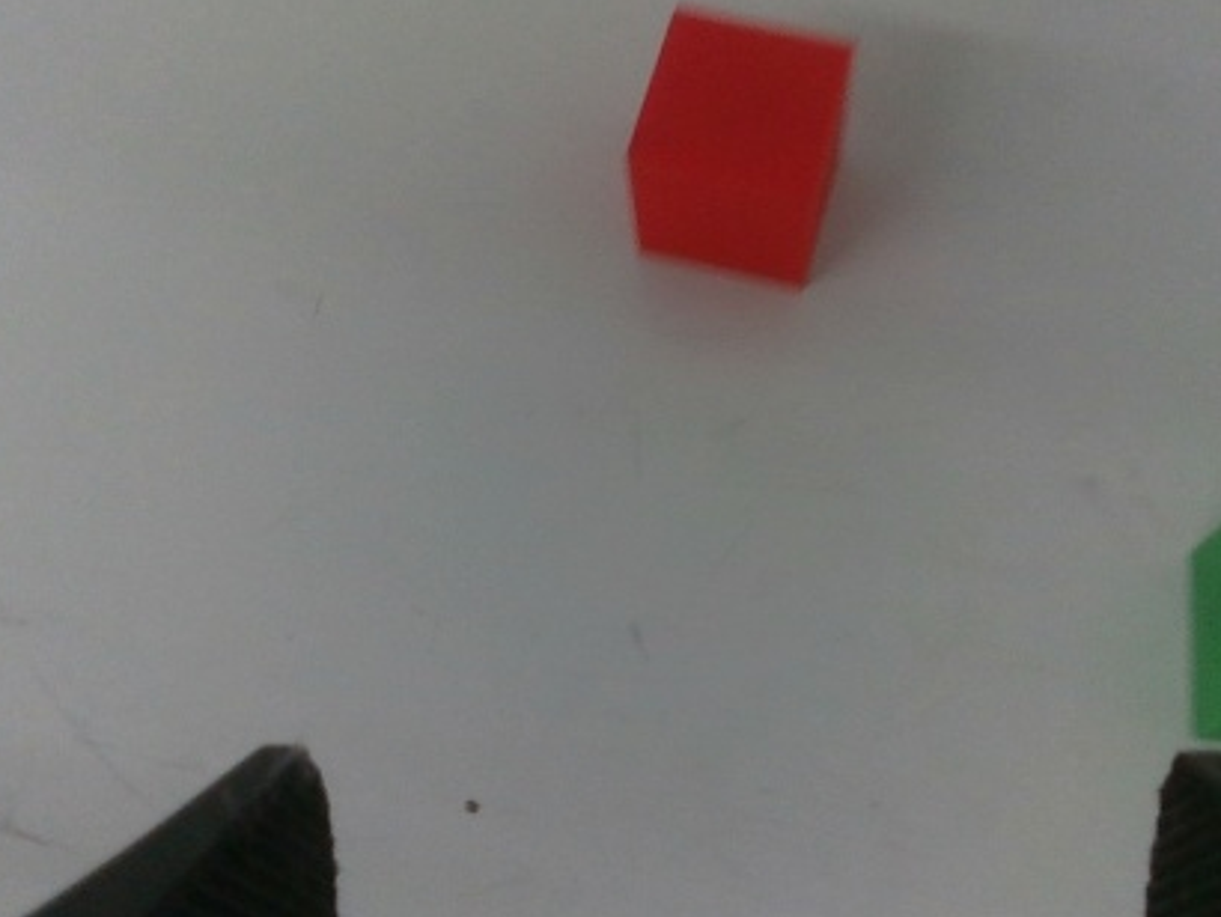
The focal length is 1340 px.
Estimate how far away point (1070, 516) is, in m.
0.367
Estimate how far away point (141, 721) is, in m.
0.352
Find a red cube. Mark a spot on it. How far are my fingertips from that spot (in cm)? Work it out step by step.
Where the fingertips would meet: at (748, 838), depth ≈ 11.9 cm
Red cube: at (743, 111), depth ≈ 34.8 cm
Forward = object depth − fingertip depth = 34.8 − 11.9 = 22.9 cm
Right of the fingertips ≈ 1.1 cm
Down from the fingertips ≈ -12.7 cm
Total distance = √(forward² + right² + down²) = √(22.9² + 1.1² + (-12.7)²) = 26.2 cm
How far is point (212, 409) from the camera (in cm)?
38.0
